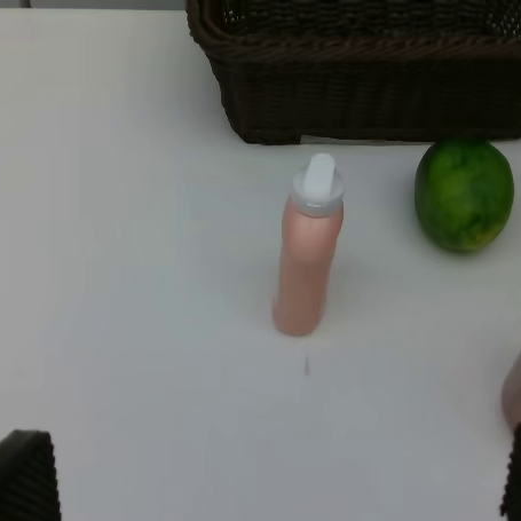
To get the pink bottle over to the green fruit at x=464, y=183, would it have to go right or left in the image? Right.
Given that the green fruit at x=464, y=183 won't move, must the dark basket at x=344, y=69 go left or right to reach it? Right.
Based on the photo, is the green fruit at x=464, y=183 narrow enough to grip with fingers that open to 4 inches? Yep.
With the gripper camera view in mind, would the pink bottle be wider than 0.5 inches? Yep.
